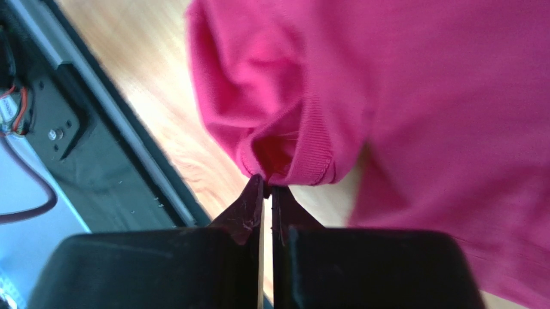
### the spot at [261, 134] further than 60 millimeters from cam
Yes

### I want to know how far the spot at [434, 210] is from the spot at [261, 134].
Straight line: 94 millimeters.

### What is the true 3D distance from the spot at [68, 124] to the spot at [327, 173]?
Approximately 230 millimeters.

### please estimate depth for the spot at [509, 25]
The camera is 107 millimeters from the spot at [509, 25].

